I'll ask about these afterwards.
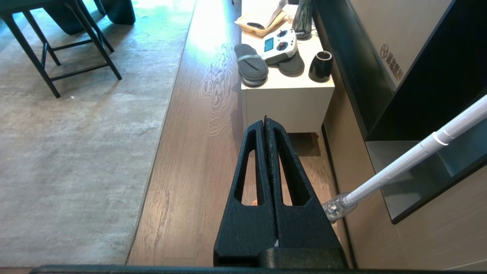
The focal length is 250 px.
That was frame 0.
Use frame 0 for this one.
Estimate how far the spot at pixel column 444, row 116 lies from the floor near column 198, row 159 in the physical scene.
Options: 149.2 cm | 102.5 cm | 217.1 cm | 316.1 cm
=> 102.5 cm
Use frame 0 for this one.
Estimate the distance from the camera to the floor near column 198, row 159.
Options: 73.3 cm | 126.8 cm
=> 126.8 cm
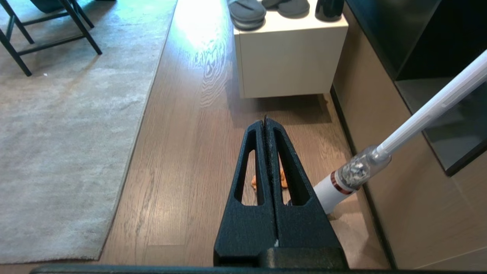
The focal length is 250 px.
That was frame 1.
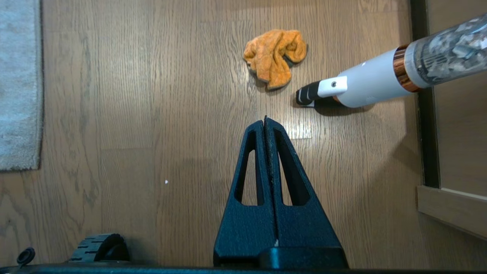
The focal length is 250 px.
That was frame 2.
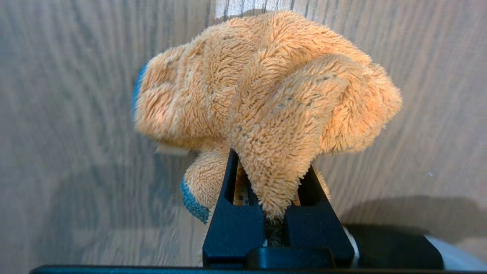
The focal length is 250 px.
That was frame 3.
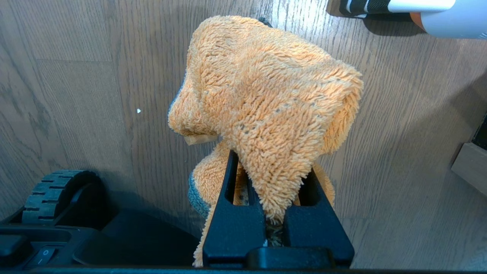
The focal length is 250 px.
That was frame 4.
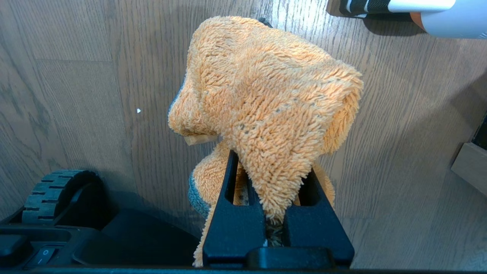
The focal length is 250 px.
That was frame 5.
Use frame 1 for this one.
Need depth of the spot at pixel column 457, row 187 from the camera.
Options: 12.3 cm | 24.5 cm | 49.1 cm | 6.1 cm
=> 49.1 cm
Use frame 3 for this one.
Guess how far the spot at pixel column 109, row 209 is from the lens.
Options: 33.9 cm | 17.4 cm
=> 17.4 cm
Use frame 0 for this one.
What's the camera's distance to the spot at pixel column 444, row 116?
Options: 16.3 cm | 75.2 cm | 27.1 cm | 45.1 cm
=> 75.2 cm
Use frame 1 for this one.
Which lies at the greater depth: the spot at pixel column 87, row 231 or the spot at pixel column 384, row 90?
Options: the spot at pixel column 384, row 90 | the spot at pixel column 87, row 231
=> the spot at pixel column 87, row 231
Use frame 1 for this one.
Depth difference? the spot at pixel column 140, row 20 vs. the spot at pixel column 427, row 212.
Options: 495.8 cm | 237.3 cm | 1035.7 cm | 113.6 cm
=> 113.6 cm
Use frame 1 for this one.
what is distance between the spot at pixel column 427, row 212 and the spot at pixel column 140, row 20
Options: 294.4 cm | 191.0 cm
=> 191.0 cm
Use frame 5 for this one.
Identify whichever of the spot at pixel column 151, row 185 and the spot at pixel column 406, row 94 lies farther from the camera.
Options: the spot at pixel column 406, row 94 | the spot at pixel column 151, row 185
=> the spot at pixel column 151, row 185
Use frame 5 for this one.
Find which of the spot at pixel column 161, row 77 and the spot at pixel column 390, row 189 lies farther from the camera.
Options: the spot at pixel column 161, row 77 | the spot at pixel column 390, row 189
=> the spot at pixel column 390, row 189
